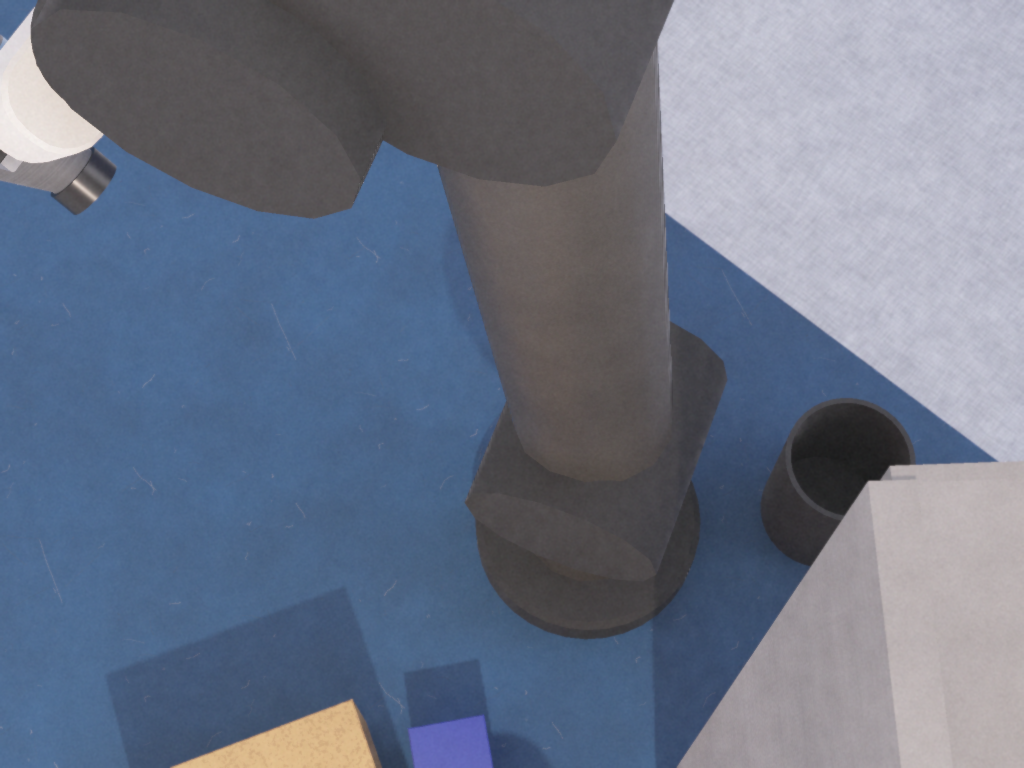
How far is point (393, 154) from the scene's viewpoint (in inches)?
43.52

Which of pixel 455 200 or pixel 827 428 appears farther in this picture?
pixel 827 428

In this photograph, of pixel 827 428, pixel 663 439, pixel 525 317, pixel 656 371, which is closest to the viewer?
pixel 525 317

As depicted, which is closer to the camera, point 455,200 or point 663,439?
point 455,200

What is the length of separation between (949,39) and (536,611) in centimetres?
135.6

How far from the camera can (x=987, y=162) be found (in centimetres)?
201.2

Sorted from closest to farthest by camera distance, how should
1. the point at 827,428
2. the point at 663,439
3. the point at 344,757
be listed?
the point at 663,439 < the point at 344,757 < the point at 827,428

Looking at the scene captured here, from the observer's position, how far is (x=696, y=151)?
6.628 ft

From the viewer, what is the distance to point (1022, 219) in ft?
6.51

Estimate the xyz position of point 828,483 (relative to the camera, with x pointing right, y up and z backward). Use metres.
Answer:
(0.196, -0.062, -1.019)

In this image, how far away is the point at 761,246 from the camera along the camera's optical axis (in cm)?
197.5

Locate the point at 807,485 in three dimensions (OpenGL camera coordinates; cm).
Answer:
(18.3, -6.3, -101.9)

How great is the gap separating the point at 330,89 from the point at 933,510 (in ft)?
0.65

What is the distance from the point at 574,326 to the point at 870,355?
1.36 metres

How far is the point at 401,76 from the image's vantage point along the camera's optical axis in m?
0.45

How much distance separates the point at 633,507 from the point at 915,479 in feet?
1.41

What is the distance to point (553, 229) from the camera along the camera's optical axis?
54.8 centimetres

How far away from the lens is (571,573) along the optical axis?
957 mm

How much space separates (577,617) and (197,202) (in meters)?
0.38

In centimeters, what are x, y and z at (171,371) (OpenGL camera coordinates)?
(-21.8, 0.8, -105.3)

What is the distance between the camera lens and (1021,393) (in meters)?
1.91

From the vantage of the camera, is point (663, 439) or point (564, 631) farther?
point (564, 631)

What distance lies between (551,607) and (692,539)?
9.3 cm
